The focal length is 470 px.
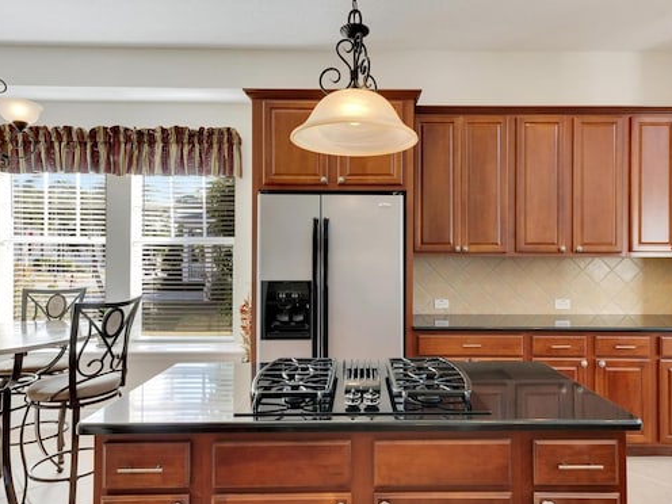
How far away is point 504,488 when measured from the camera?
134 centimetres

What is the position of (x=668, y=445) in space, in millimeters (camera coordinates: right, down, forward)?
(2226, 1291, 3068)

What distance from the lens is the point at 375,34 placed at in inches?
133

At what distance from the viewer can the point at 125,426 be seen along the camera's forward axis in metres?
1.32

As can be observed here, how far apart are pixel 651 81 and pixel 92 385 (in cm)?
441

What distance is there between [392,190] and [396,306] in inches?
30.4

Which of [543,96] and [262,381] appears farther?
[543,96]

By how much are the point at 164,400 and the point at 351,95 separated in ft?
3.65

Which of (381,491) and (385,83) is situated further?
(385,83)

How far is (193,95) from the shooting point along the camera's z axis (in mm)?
3797

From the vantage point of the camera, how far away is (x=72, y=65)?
12.0 feet

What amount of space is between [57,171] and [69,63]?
86 centimetres

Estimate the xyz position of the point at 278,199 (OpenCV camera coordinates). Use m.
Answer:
(-0.37, -0.34, 3.11)

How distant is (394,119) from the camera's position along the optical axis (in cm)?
150

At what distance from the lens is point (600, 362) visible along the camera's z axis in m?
3.10

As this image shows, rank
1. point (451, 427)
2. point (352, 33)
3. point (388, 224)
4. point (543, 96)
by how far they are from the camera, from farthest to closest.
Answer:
1. point (543, 96)
2. point (388, 224)
3. point (352, 33)
4. point (451, 427)

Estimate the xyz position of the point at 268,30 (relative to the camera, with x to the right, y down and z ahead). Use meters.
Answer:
(-0.47, -1.55, 3.33)

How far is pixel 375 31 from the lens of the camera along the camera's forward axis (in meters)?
3.33

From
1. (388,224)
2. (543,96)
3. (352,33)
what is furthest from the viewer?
(543,96)

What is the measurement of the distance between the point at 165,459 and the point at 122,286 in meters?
3.09

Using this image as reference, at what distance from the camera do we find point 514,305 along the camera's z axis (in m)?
3.73

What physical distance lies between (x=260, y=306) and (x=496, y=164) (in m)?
1.96
